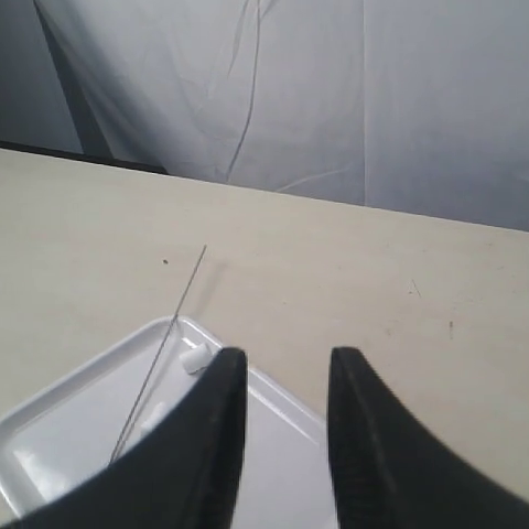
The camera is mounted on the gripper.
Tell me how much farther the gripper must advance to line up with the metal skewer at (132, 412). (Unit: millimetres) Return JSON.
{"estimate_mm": 261}
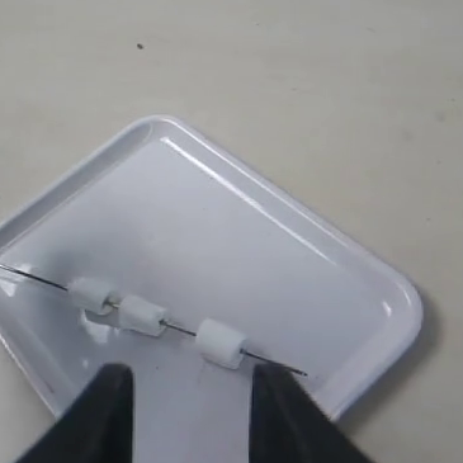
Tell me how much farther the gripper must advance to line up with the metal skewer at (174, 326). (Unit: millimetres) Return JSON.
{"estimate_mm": 225}
